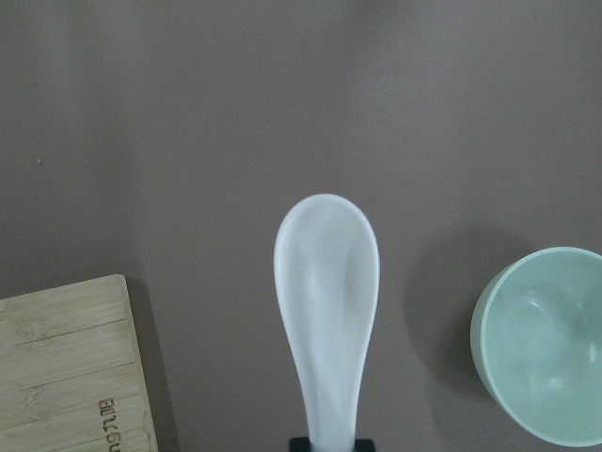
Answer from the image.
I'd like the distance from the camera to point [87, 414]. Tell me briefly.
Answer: 299 millimeters.
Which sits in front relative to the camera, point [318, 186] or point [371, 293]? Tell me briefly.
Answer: The closer one is point [371, 293].
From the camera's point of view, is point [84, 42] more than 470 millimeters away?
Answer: No.
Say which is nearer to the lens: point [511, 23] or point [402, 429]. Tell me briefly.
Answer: Closer: point [402, 429]
